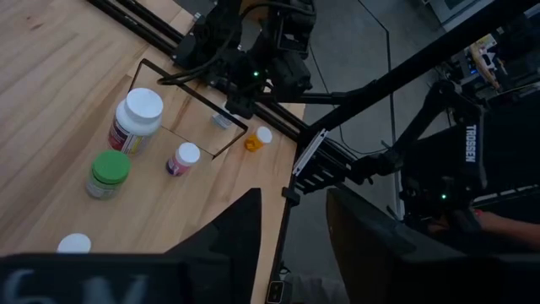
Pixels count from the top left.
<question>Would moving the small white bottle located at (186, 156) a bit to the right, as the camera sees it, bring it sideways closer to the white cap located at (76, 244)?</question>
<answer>No.</answer>
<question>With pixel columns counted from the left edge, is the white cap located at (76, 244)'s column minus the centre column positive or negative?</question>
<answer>Negative.</answer>
